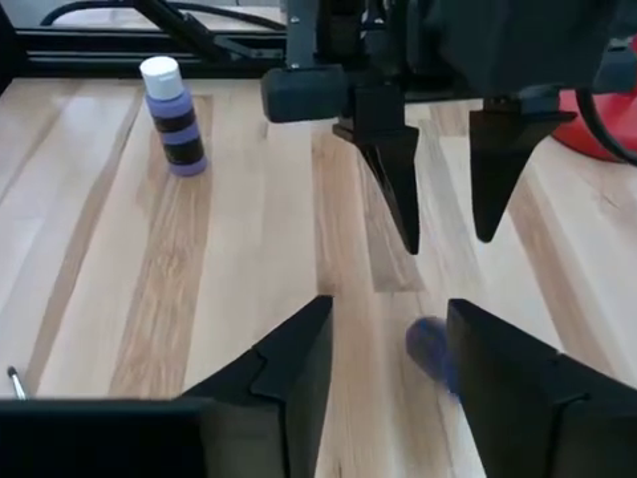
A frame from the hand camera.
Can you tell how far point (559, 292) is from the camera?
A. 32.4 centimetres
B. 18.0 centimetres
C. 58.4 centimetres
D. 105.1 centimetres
A

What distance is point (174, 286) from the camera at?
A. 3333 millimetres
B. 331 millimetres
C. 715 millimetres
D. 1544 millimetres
B

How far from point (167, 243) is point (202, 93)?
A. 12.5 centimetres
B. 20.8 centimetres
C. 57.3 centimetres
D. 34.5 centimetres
B

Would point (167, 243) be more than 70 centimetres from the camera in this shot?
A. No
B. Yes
A

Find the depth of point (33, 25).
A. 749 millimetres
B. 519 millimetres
B

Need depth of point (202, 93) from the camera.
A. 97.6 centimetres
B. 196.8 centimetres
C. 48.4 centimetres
C

